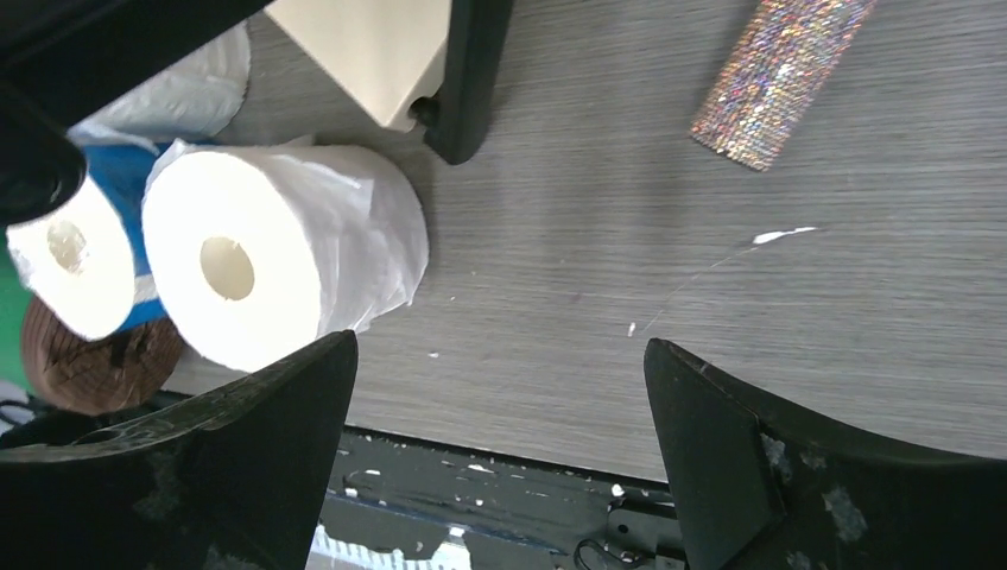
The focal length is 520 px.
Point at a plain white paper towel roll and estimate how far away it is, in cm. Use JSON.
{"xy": [284, 226], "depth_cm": 22.7}
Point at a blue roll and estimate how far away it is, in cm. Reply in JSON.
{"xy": [78, 254], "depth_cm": 28.7}
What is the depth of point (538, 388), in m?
0.321
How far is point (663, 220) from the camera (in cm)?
26.6
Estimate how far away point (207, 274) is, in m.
0.256
